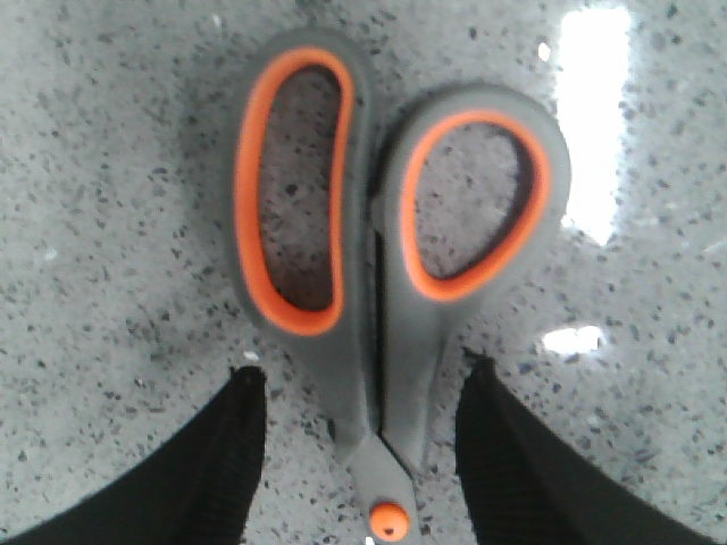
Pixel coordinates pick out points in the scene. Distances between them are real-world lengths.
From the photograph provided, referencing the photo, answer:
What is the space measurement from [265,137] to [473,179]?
5.1 cm

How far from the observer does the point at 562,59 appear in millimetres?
123

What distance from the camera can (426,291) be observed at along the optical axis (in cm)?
13.0

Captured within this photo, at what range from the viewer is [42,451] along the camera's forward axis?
167 mm

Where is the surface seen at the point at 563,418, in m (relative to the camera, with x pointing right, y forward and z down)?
(0.050, 0.141, 0.042)

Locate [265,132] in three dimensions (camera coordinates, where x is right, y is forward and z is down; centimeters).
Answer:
(-2.4, 13.5, -2.8)

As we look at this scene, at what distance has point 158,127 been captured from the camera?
13.9 cm

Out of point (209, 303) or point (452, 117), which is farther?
point (209, 303)

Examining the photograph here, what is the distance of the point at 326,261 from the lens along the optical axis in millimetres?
142

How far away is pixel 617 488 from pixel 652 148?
0.079 meters

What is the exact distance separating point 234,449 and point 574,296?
8.6cm

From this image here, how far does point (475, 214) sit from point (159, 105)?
3.20 inches

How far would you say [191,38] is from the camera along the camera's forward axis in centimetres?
13.4

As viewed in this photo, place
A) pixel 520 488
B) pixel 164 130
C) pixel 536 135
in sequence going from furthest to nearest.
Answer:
pixel 164 130 → pixel 536 135 → pixel 520 488

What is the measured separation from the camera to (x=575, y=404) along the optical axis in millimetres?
140

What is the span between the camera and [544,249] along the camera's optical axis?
0.425 feet

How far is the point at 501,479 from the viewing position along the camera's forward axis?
90mm

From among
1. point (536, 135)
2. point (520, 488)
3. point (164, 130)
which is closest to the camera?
point (520, 488)

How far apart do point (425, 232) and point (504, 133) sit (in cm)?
2.9

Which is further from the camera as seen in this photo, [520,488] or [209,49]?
[209,49]

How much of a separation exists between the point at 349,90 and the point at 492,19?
35 mm

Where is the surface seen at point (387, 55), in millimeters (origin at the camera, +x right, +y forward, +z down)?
(5, 128, -44)

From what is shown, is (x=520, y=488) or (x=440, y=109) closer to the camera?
(x=520, y=488)
